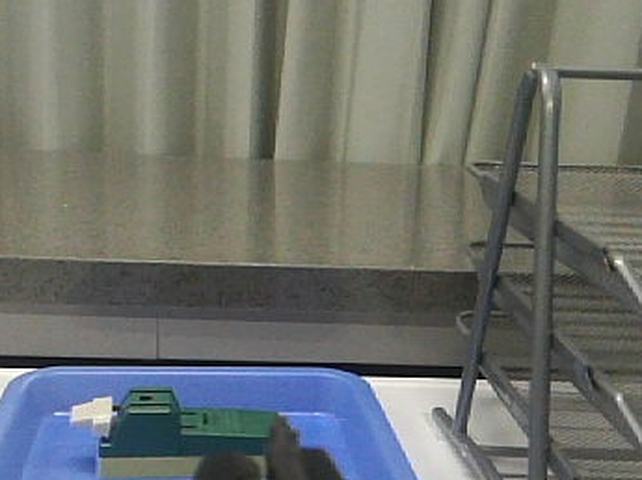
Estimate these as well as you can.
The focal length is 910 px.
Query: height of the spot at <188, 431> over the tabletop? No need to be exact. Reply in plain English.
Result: The spot at <188, 431> is 0.03 meters above the tabletop.
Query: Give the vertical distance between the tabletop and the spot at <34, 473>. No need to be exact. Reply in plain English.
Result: Measured up from the tabletop, the spot at <34, 473> is at 0.00 meters.
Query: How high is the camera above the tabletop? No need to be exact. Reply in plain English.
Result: The camera is 0.29 meters above the tabletop.
